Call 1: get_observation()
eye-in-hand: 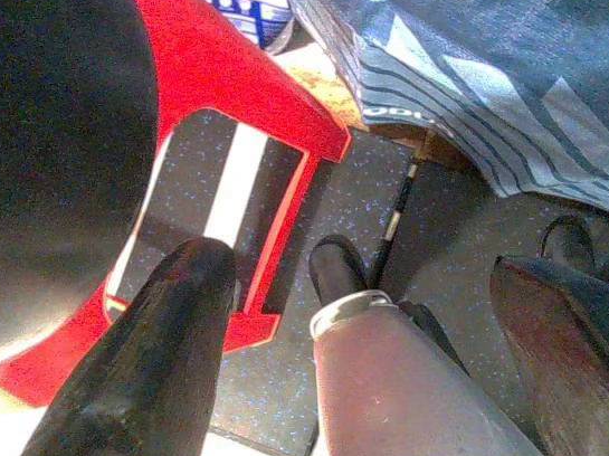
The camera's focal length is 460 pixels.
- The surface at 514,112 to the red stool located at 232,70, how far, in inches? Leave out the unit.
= 8.7
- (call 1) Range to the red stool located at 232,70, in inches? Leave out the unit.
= 10.8
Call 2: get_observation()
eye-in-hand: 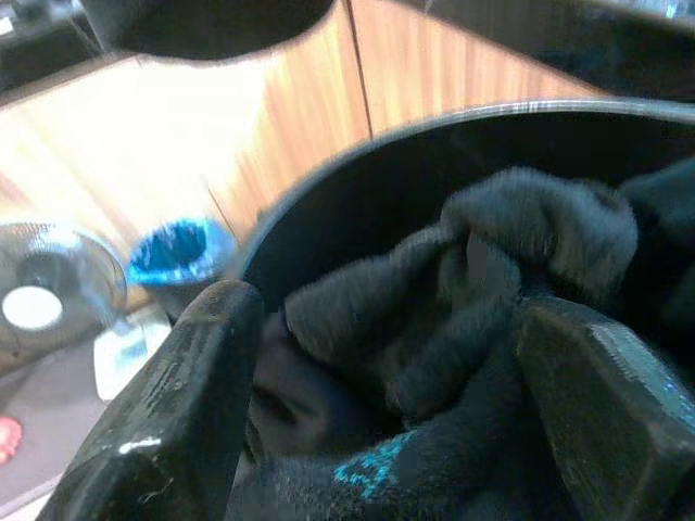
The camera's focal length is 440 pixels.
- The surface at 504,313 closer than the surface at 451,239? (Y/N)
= Y
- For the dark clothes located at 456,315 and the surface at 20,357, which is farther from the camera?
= surface at 20,357
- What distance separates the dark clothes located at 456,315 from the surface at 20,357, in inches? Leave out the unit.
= 50.5
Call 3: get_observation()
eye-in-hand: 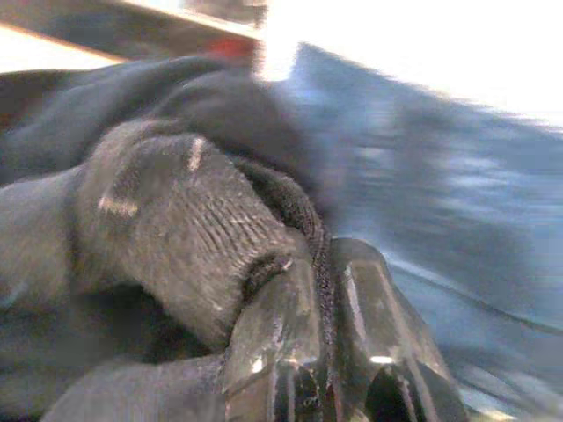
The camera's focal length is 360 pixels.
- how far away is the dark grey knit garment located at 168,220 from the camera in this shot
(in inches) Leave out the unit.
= 2.8
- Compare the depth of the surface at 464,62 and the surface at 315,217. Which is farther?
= surface at 464,62
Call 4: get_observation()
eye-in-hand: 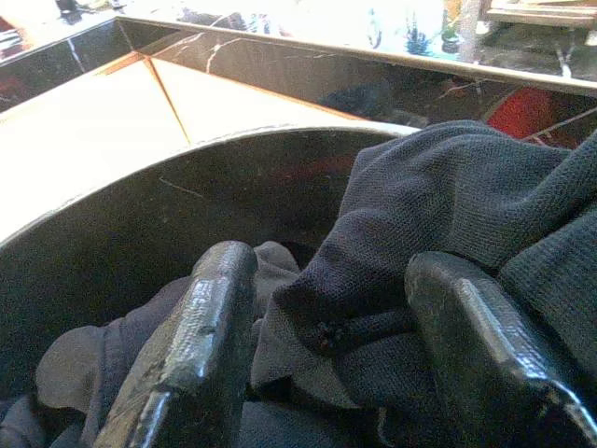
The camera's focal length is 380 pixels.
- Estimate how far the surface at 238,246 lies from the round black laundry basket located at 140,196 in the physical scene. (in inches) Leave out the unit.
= 5.4
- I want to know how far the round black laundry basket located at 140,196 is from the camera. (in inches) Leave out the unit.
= 8.5
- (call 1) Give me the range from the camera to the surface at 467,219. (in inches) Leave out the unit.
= 25.4
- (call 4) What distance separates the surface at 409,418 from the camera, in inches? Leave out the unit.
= 3.6
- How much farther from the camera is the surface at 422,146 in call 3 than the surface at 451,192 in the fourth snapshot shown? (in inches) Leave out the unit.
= 8.6
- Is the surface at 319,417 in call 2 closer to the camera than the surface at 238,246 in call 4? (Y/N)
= N
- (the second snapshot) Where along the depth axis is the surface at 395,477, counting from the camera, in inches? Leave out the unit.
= 3.3
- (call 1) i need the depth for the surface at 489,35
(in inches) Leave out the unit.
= 10.2
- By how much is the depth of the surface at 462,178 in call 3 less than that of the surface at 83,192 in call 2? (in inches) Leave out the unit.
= 23.4
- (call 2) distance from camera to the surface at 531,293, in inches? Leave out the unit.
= 4.4
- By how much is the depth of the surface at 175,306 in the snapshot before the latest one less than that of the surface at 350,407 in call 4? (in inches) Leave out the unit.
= 1.3
